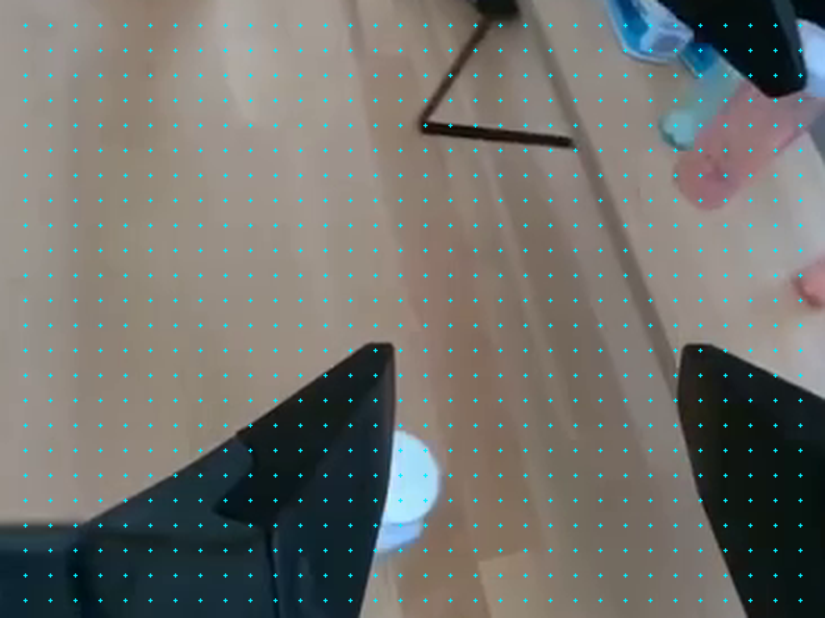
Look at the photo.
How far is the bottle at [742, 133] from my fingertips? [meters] 0.147 metres.
